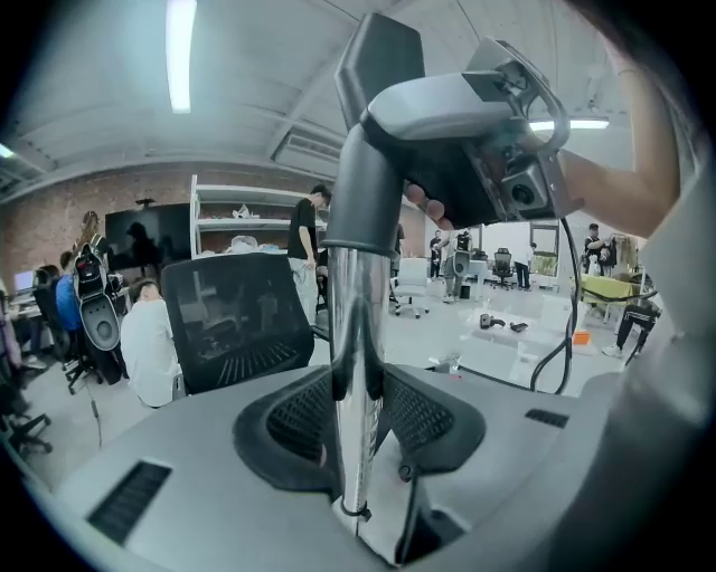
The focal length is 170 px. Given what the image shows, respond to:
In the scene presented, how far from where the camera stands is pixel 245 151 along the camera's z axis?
7.165 feet

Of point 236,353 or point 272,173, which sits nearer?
point 236,353

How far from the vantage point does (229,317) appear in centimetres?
51.4

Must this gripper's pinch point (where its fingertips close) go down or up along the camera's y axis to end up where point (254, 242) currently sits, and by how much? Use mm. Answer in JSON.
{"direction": "up", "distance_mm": 619}

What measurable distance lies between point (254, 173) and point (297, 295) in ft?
9.753

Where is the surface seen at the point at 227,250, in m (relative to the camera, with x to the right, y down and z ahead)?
(-1.697, -0.433, 1.884)

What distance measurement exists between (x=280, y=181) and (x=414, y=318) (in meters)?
3.358

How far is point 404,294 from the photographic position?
100.87 inches

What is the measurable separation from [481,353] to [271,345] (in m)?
1.492

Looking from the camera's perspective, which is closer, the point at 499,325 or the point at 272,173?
the point at 499,325

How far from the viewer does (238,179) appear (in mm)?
2199

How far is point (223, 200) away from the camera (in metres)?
2.034

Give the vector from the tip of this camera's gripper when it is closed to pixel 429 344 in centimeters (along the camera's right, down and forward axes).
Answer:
(81.7, 65.1, 169.8)

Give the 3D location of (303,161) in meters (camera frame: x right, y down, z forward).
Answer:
(-0.949, -2.174, 2.546)

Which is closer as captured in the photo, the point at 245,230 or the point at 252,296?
the point at 252,296

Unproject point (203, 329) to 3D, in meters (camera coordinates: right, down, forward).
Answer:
(-0.504, 0.148, 0.431)

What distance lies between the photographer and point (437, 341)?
6.108 ft

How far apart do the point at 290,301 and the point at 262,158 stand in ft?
10.243

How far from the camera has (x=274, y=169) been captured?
8.430ft

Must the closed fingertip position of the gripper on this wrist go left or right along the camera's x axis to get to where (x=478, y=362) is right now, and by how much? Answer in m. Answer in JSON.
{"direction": "right", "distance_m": 0.990}

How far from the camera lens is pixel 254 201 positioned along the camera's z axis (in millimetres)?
2374

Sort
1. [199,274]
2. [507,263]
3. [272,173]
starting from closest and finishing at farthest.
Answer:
1. [199,274]
2. [272,173]
3. [507,263]

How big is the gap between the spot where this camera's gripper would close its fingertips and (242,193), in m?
2.771

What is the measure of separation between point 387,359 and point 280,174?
344.1 cm

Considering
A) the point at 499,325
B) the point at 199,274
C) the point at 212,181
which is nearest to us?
the point at 199,274

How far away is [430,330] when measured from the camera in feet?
7.087

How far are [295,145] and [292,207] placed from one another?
1.094 metres
